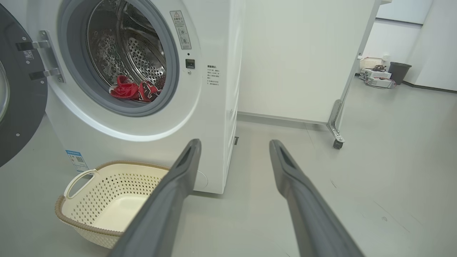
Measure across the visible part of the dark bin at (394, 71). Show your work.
Physical span ≈ 21.7 cm
Opposite edges: (388, 70), (405, 75)
Span in the image = √((405 - 388)² + (75 - 70)²) = 18 px
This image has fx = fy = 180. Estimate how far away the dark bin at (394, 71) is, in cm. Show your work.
Distance = focal length · physical span / span in the image = 180 · 21.7 / 18 = 217.0 cm
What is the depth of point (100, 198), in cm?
53.4
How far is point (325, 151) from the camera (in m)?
0.922
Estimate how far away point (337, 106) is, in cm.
98.5
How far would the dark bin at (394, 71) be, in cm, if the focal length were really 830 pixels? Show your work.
Distance = focal length · physical span / span in the image = 830 · 21.7 / 18 = 1000.6 cm
